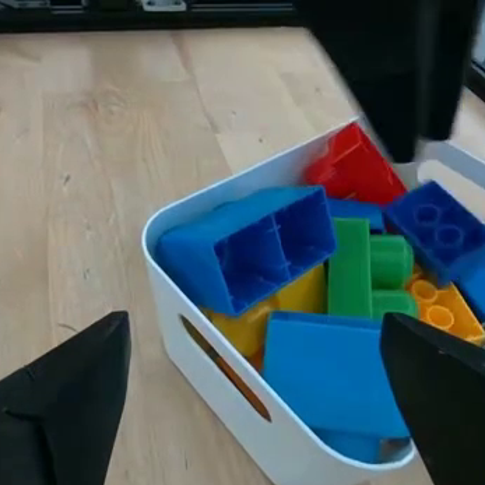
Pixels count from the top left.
Q: Advance the TCP 27 centimeters along its approach direction: would it remain short of the small blue plastic brick at (452, 239)?
A: No.
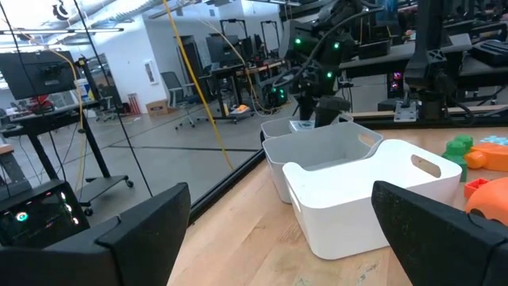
Q: Advance the TCP 20 centimeters along its approach direction: would it remain short of the white plastic tray at (330, 191)?
A: Yes.
